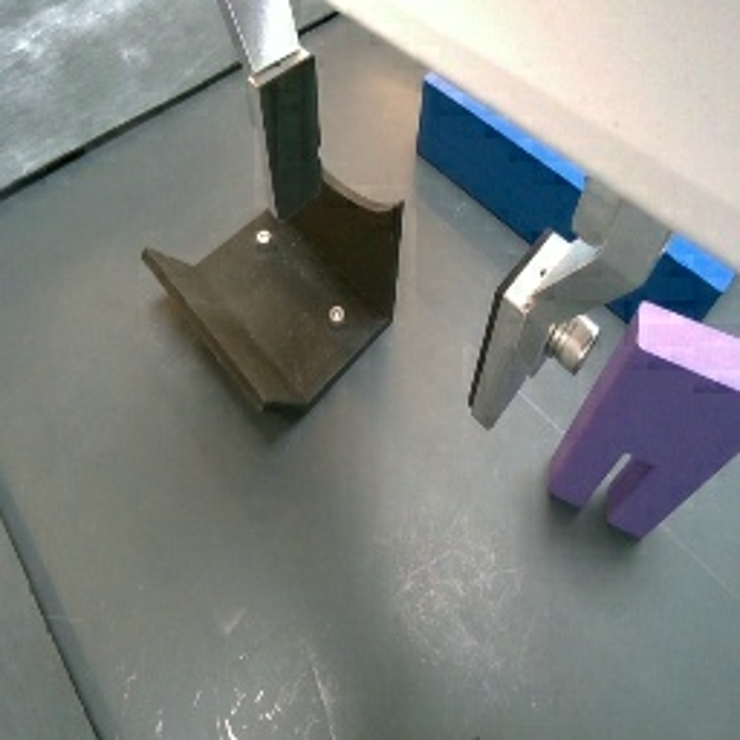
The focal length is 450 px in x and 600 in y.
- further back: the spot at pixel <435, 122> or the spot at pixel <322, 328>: The spot at pixel <435, 122>
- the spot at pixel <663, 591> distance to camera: 22.8 centimeters
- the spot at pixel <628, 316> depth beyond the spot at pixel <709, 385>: 13.6 centimeters
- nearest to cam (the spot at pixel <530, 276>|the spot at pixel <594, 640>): The spot at pixel <530, 276>
